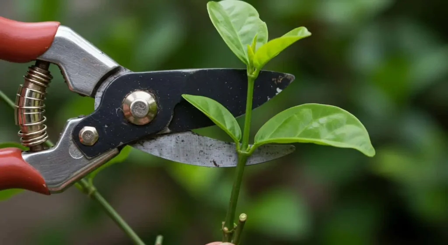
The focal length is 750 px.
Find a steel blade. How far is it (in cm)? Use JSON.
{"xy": [206, 150], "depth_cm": 32.6}
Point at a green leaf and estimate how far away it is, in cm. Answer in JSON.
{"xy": [316, 128], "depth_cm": 29.0}
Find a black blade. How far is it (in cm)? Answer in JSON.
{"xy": [172, 102], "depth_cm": 32.8}
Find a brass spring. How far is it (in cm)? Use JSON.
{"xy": [33, 106], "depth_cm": 31.1}
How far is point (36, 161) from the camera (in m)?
0.317
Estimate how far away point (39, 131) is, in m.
0.315
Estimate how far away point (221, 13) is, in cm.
30.6
